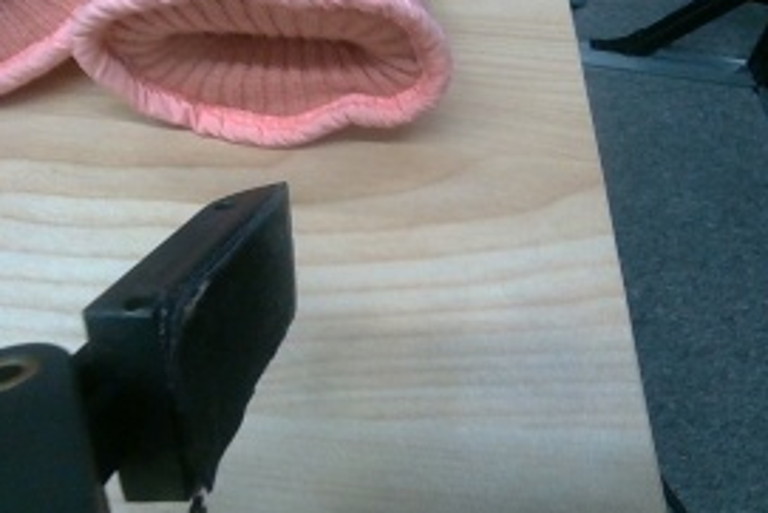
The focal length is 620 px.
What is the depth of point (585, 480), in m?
0.133
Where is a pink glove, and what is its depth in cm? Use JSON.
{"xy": [262, 35], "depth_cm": 17.2}
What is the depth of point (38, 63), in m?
0.176
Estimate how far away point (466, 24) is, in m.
0.242
